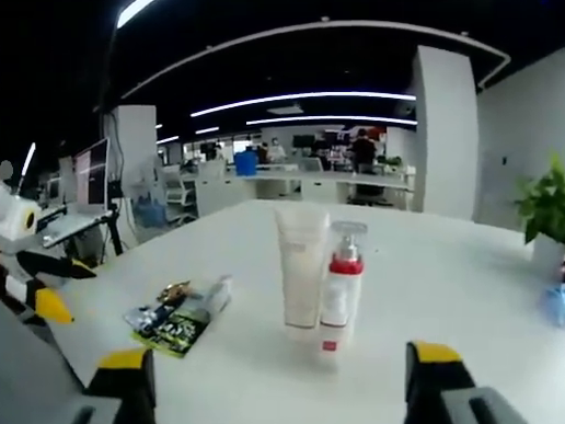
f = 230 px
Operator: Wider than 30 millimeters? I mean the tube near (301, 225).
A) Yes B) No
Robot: A
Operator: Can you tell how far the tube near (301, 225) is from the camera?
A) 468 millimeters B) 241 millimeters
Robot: B
